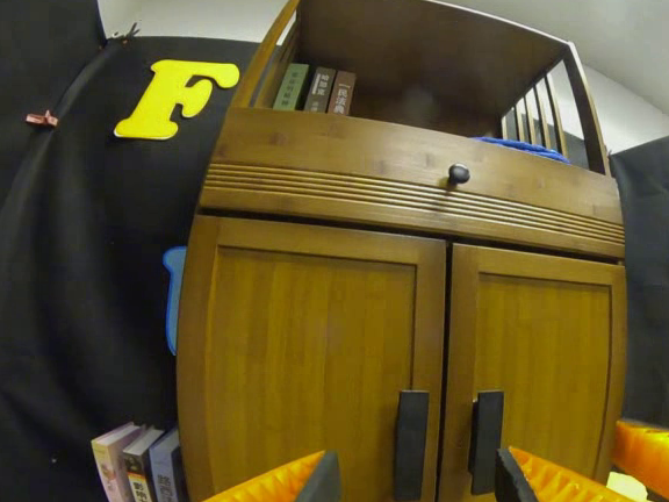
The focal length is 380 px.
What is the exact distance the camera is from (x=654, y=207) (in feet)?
3.167

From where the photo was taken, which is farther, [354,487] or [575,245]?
[575,245]

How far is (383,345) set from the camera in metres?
0.366

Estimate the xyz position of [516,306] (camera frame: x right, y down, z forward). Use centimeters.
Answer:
(21.4, 7.3, 39.6)

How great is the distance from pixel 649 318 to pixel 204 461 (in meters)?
1.352

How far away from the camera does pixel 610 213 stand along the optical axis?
17.10 inches

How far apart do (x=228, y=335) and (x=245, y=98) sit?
34.5cm

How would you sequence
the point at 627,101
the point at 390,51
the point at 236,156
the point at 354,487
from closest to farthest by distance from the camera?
the point at 354,487
the point at 236,156
the point at 390,51
the point at 627,101

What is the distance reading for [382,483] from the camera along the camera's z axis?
1.077ft

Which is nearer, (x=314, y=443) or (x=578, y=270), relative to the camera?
(x=314, y=443)

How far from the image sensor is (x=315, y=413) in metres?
0.340

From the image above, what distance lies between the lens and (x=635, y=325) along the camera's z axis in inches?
37.57

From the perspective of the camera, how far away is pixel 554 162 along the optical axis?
0.451 m

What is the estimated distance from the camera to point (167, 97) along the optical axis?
0.884 m

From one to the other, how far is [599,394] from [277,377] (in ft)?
1.403

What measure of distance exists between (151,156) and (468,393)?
35.10 inches

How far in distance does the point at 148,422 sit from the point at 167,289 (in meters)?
0.339

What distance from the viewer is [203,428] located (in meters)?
0.326

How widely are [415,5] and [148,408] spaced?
3.612 ft

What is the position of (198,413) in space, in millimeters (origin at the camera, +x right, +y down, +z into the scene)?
(-148, 180, 329)

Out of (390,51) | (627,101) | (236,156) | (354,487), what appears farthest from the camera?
(627,101)

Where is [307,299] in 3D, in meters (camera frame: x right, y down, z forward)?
(-0.028, 0.054, 0.371)

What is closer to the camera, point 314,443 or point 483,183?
point 314,443
